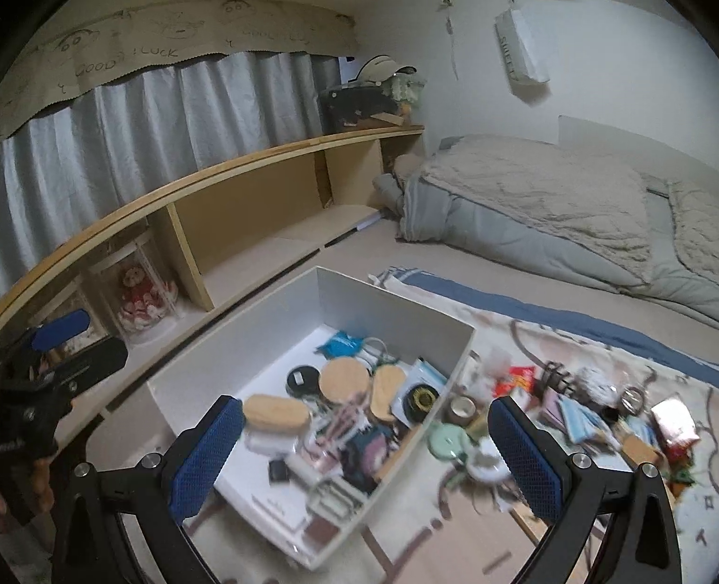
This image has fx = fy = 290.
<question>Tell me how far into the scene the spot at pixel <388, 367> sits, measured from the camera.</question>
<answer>16 in</answer>
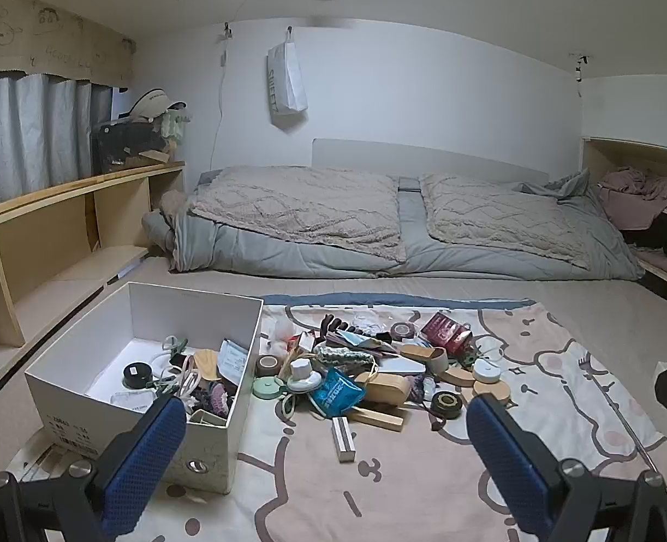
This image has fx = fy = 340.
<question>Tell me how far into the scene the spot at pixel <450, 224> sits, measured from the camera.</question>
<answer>43 in</answer>
